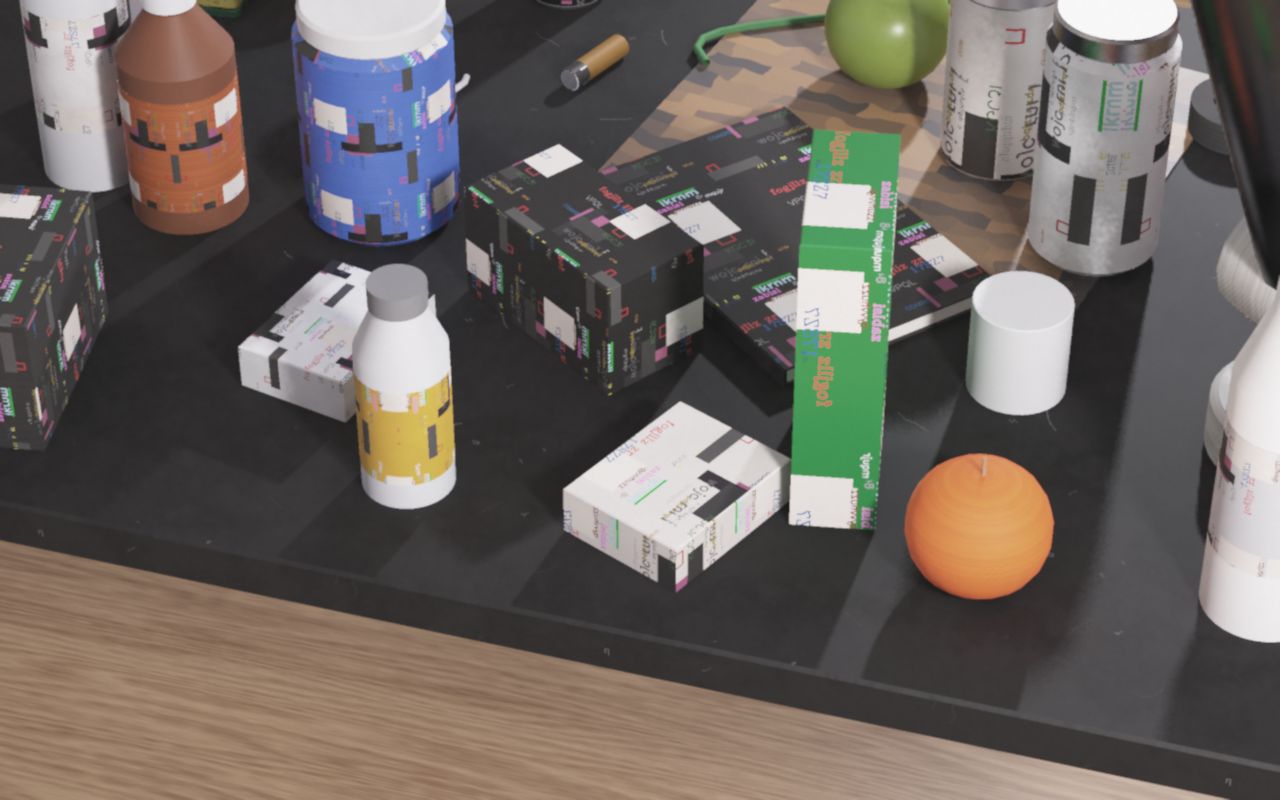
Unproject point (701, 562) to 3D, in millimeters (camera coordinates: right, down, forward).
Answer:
(30, 80, 1508)

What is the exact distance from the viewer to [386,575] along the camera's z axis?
1512 millimetres

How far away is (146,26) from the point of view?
167.5 centimetres

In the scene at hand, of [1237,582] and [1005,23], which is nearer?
[1237,582]

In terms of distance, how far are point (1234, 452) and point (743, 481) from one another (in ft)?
0.807

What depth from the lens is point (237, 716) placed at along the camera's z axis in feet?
7.714

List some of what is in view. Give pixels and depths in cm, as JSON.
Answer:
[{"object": "bottle", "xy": [403, 392], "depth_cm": 150.5}]

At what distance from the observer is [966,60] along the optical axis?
5.671 ft

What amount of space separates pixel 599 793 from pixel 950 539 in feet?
2.877

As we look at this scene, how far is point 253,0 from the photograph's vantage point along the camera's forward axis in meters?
1.935

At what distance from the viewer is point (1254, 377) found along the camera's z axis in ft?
4.575

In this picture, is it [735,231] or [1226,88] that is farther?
[735,231]

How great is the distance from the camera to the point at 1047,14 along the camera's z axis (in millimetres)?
1704

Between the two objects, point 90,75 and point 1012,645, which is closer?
point 1012,645

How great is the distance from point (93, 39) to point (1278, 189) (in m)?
0.670

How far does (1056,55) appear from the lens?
1629mm

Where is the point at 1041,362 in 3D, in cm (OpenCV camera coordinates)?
(20.7, -1.9, 158.8)

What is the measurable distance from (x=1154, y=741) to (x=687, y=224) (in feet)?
1.466
